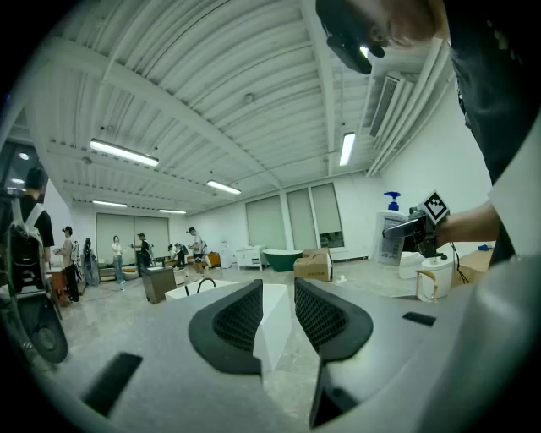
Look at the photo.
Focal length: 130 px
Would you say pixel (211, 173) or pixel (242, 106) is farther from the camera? pixel (211, 173)
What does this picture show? A fisheye view past a gripper's dark ribbed fingers into a large white room, with several people standing in the background and a person close by on the right.
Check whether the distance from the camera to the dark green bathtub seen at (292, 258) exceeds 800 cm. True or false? false
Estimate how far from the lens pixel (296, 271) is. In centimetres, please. ~267 cm
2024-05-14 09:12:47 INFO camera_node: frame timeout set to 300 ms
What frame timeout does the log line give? The frame timeout is 300 ms.
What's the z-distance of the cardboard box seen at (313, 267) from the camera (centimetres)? ~253 cm
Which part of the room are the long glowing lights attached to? Ceiling
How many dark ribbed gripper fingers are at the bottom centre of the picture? There are two dark ribbed gripper fingers.
